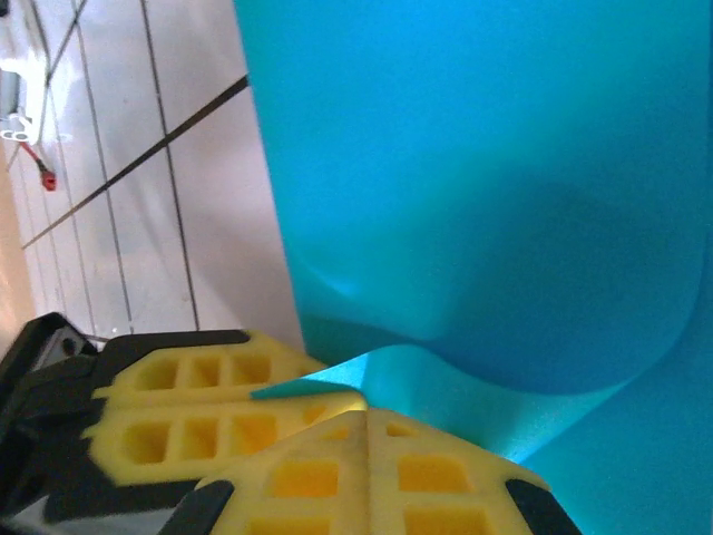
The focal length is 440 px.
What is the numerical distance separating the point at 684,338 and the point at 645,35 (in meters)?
0.046

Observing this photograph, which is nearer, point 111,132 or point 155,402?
point 155,402

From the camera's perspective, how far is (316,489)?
2.86 inches

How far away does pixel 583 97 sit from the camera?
7.1cm

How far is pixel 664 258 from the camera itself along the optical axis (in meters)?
0.067

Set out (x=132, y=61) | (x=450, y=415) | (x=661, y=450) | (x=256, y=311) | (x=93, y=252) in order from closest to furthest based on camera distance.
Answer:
(x=661, y=450) < (x=450, y=415) < (x=256, y=311) < (x=132, y=61) < (x=93, y=252)

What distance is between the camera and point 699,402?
6.6cm

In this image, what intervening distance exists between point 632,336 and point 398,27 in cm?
7.5

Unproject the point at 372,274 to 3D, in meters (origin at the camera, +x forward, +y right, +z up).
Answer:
(0.111, 0.004, -0.001)

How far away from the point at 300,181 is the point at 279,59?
33mm

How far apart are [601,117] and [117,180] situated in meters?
0.252

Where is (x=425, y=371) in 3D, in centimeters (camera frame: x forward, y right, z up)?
(10.1, 1.6, -2.3)

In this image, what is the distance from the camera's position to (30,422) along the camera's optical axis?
10.2 centimetres

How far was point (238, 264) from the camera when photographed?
0.536 feet

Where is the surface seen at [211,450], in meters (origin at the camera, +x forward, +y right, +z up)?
(0.103, -0.034, -0.042)

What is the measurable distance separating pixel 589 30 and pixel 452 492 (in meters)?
0.077

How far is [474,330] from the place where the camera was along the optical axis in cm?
9.2

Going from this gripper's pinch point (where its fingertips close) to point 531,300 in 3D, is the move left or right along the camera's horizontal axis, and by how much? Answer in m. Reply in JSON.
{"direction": "right", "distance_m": 0.031}

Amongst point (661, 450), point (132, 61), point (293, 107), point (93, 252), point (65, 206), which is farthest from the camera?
point (65, 206)

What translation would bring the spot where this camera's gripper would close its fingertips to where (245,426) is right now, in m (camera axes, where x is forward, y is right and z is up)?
(0.010, -0.028, -0.002)

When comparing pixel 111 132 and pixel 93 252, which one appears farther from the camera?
pixel 93 252

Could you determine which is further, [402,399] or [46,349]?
[46,349]

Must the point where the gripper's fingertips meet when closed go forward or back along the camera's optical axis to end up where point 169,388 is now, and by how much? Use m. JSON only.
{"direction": "forward", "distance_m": 0.026}

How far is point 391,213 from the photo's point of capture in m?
0.104

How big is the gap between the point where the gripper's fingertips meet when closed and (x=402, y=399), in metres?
0.016

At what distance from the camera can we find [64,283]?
40.4cm
